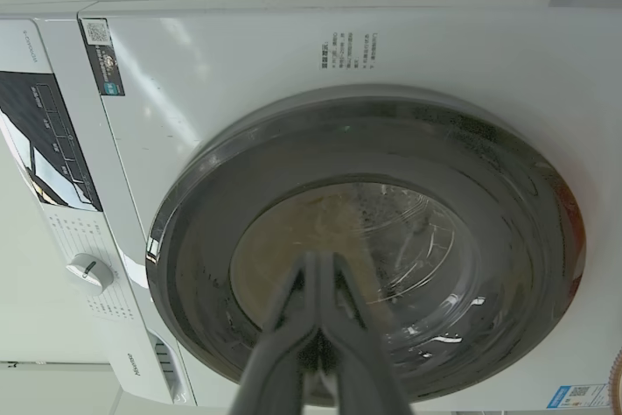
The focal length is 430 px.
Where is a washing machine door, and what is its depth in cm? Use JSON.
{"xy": [535, 201], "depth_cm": 40.4}
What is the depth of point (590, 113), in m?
0.397
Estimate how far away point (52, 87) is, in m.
0.378
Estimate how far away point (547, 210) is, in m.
0.409
